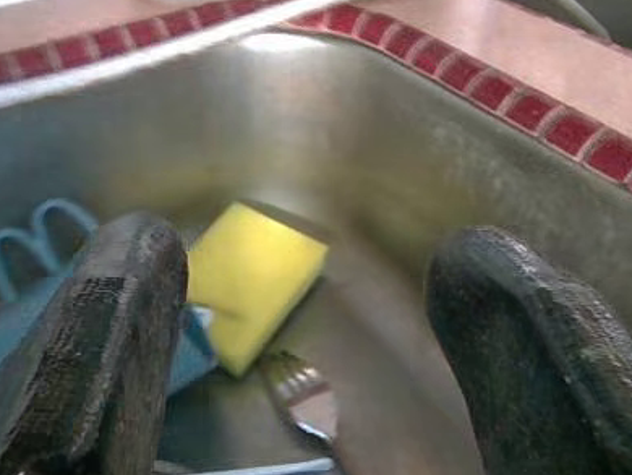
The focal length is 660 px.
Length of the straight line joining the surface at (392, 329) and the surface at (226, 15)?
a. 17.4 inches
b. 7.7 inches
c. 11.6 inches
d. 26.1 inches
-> b
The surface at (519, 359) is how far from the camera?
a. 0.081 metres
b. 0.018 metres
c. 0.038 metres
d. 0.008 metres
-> a
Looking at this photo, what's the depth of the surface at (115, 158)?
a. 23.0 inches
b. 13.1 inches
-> b
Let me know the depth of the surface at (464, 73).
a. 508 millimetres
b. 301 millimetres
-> b
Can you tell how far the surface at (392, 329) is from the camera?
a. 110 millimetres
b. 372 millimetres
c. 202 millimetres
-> b
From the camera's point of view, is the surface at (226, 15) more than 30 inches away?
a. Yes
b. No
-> b
